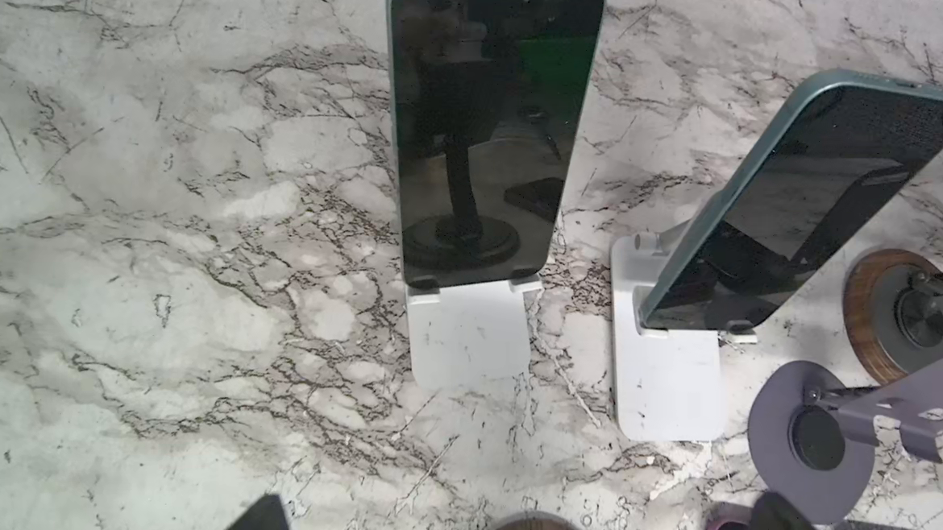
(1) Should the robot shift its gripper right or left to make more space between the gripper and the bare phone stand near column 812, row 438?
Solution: Left
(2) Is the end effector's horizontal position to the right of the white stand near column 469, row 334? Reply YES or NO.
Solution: YES
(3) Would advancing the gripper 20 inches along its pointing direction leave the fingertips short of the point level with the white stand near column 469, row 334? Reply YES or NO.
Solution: NO
